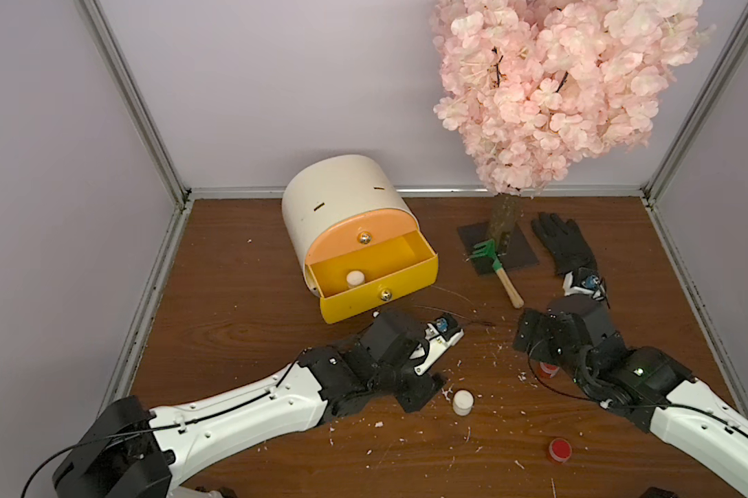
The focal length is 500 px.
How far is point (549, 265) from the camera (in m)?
1.095
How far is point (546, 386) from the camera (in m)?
0.632
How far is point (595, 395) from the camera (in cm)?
57.4
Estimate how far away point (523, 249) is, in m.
1.115
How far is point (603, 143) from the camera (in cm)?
73.0
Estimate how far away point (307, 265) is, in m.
0.886
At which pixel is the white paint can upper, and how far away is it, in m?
(463, 401), 0.866 m
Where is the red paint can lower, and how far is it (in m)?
(560, 448), 0.814 m
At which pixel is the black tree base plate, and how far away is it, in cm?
(516, 253), 110.5 cm
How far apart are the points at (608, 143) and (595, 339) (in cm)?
30.5
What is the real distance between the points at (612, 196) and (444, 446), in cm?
77.9
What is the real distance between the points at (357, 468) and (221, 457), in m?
0.393
